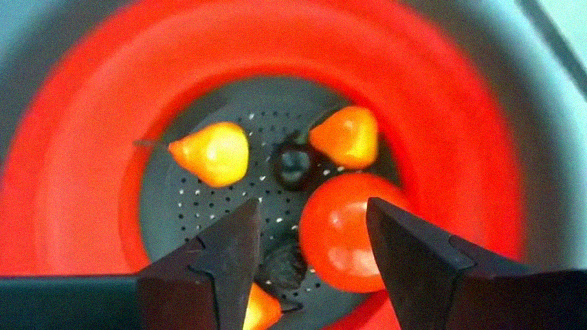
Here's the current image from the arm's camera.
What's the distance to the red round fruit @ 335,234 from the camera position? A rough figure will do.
Around 128 mm.
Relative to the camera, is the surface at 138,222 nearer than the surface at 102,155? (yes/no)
No.
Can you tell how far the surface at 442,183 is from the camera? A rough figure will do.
Around 130 mm.
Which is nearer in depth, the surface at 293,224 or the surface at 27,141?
The surface at 27,141.
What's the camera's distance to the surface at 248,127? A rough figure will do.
Around 161 mm.
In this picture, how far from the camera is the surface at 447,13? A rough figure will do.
Around 99 mm.
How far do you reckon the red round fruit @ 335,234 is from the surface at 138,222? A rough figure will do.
Around 95 mm.
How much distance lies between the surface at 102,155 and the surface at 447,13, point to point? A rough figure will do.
Around 142 mm.
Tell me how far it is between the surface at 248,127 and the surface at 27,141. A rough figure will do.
Around 90 mm.
